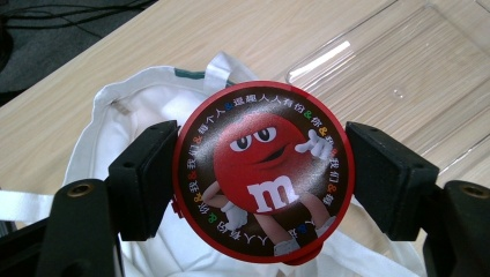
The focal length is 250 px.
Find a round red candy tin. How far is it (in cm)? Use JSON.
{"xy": [264, 158], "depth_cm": 8.0}
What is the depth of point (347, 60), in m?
0.337
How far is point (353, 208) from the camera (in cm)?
29.0
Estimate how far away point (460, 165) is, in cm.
28.8
